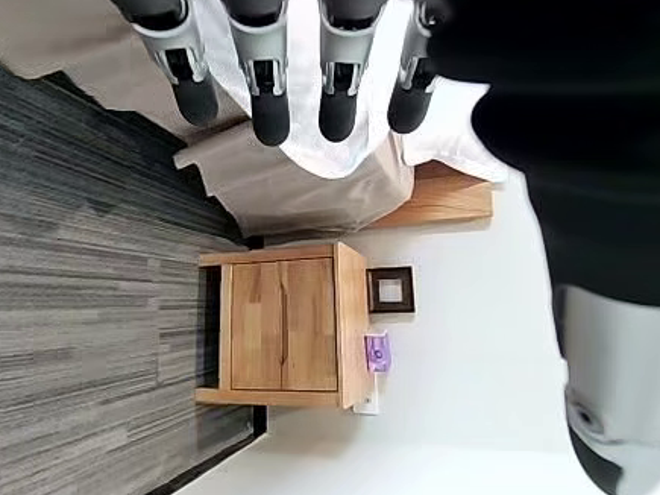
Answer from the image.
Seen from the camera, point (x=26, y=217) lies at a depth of 31.7 in.
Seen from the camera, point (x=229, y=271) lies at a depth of 49.2 in.
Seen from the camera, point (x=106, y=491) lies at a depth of 36.7 in.
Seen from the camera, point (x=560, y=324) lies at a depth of 4.2 in.
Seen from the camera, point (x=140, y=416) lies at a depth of 40.5 in.
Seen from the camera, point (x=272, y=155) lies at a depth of 32.1 in.
